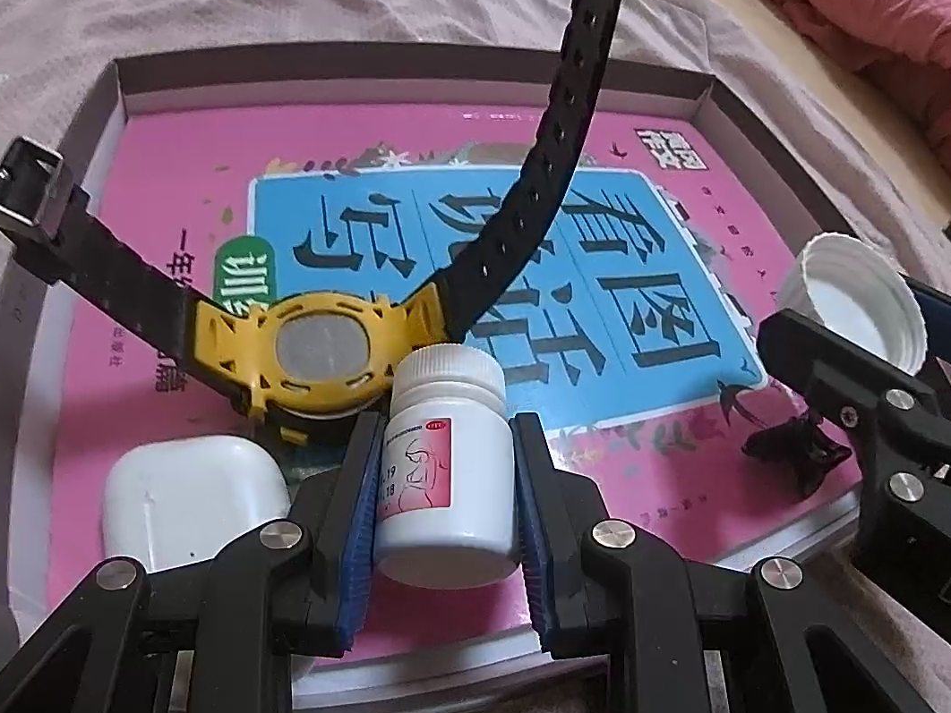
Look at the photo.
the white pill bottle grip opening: 25 mm.
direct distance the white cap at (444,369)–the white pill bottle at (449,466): 24 mm.
